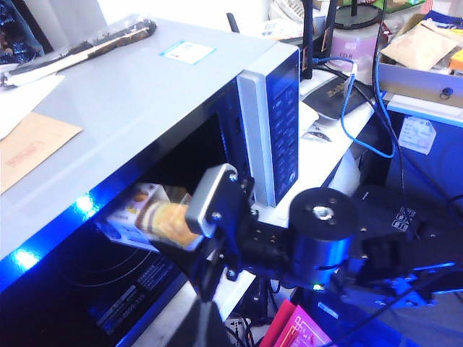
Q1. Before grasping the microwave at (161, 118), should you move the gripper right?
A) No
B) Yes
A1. A

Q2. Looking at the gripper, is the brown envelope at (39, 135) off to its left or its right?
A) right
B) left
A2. B

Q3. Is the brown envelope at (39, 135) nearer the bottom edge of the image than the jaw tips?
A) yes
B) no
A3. B

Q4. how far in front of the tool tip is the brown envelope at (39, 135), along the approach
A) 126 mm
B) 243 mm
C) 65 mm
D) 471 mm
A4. B

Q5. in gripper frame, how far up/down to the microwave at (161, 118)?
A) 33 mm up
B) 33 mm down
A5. B

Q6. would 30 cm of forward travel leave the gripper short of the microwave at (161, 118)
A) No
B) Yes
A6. A

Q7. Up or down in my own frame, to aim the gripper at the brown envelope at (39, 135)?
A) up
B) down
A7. B

